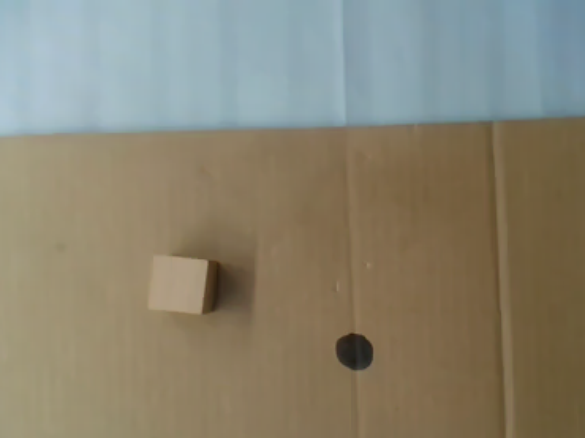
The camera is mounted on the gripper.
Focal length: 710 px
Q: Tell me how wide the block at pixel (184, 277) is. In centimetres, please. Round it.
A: around 3 centimetres
